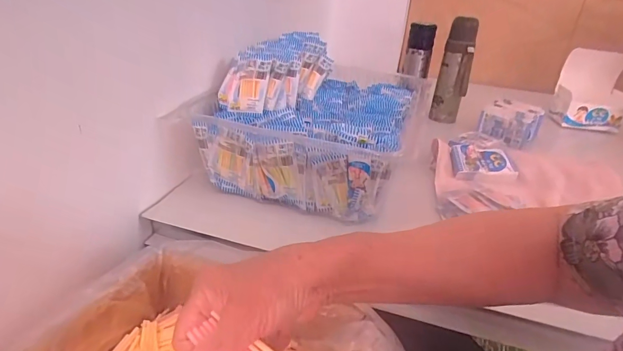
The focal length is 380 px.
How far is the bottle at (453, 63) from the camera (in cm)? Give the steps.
Endpoints: (468, 16), (443, 123)
Actual span ≈ 26.9 cm
Span in the image = √((468 − 443)² + (123 − 16)²) = 110 px
Depth = focal length × actual span ÷ span in the image = 380 × 26.9 ÷ 110 = 92.9 cm
